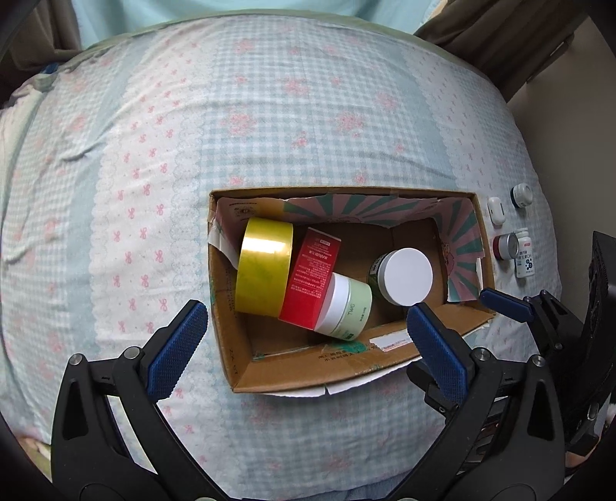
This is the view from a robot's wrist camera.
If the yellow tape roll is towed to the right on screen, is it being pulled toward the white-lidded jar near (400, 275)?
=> yes
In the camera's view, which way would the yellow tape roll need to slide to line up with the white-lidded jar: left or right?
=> right
